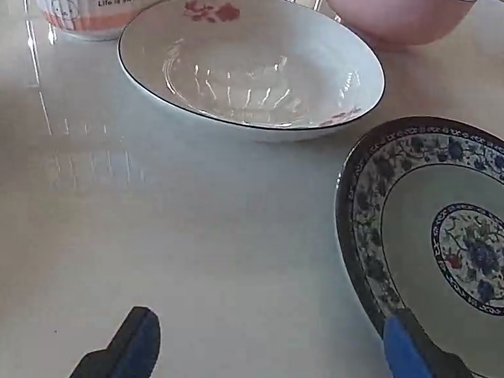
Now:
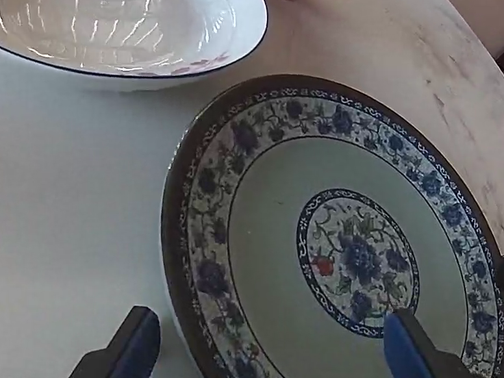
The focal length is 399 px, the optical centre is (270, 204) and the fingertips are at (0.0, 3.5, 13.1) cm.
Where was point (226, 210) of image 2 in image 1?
[378, 222]
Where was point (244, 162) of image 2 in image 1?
[386, 186]
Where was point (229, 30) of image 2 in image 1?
[356, 88]
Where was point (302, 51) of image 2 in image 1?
[412, 93]
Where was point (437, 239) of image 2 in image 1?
out of view
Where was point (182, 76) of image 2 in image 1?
[328, 126]
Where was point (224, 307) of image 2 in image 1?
[385, 289]
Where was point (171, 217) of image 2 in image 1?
[343, 226]
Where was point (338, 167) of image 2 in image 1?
[457, 186]
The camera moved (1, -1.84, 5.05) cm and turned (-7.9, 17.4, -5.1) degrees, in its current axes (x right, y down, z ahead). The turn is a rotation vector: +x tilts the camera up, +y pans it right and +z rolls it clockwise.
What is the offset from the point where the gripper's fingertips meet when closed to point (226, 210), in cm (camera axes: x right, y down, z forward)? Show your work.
In image 1: (378, 222)
Lens distortion: small
Without the rotation = (378, 222) rotated by (7.9, -17.4, 5.1) degrees = (255, 171)
Parallax in y = 171 - 210 = -39 px
Pixels from centre = 171 - 204 = -33 px
Depth = (focal length * move down - pixels from centre * move ahead) / parallax = (399 * (-1.84) - (-33) * 5.05) / (-39) = (-734.16 - (-166.65)) / (-39) = -567.51 / (-39) = 14.6 cm
Right of the camera = (x - centre x) * depth / focal length = (226 - 270) * 14.6 / 399 = -1.6 cm
Down from the camera = (y - centre y) * depth / focal length = (210 - 204) * 14.6 / 399 = 0.2 cm
From the fingertips = (right, down, depth) - fingertips = (-1.6, 0.2, 14.6) - (0.0, 3.5, 13.1) = (-1.6, -3.3, 1.5) cm
Between the fingers? no
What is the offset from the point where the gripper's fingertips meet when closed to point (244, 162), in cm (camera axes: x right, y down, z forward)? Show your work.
In image 1: (386, 186)
Lens distortion: small
Without the rotation = (386, 186) rotated by (7.9, -17.4, 5.1) degrees = (266, 137)
Parallax in y = 137 - 162 = -25 px
Pixels from centre = 137 - 204 = -67 px
Depth = (focal length * move down - pixels from centre * move ahead) / parallax = (399 * (-1.84) - (-67) * 5.05) / (-25) = (-734.16 - (-338.35)) / (-25) = -395.81 / (-25) = 15.8 cm
Right of the camera = (x - centre x) * depth / focal length = (244 - 270) * 15.8 / 399 = -1.0 cm
Down from the camera = (y - centre y) * depth / focal length = (162 - 204) * 15.8 / 399 = -1.7 cm
From the fingertips = (right, down, depth) - fingertips = (-1.0, -1.7, 15.8) - (0.0, 3.5, 13.1) = (-1.0, -5.2, 2.7) cm
Between the fingers? no
